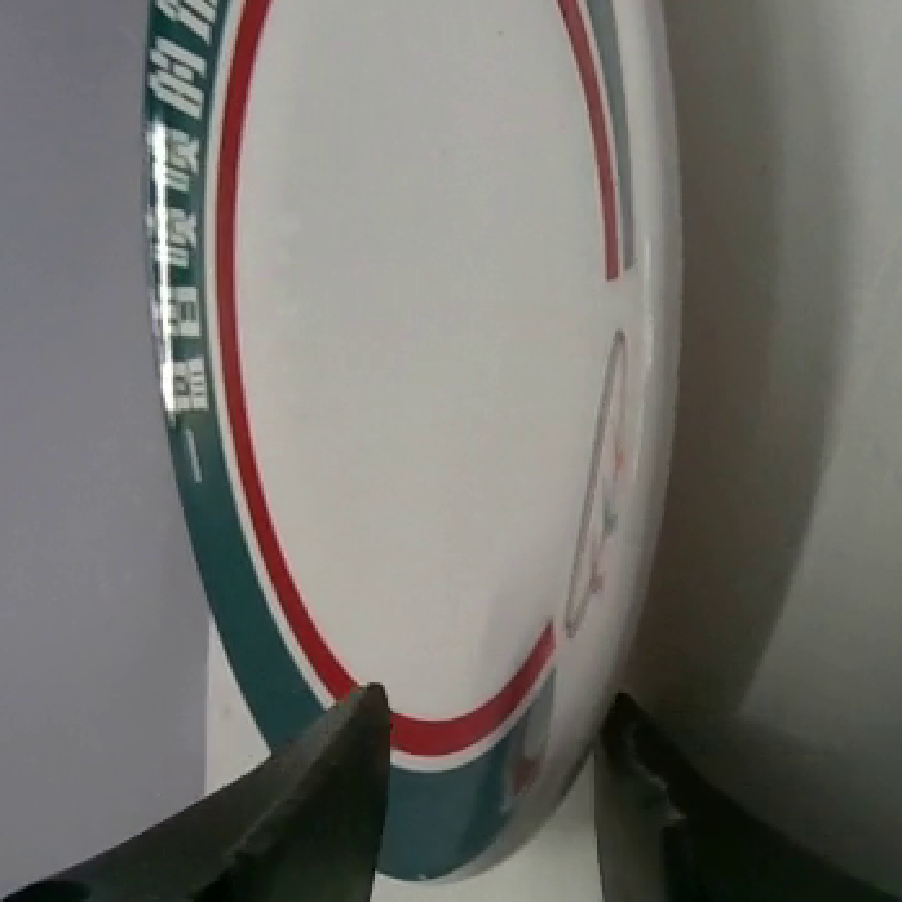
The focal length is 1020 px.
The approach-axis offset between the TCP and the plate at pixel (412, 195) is 8.5 cm.
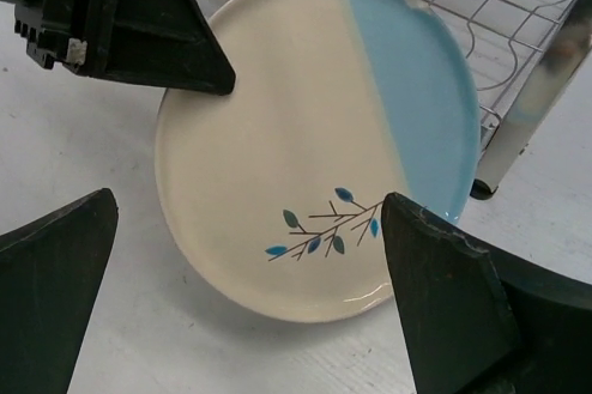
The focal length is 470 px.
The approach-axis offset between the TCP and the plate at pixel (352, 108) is 11.5 cm.
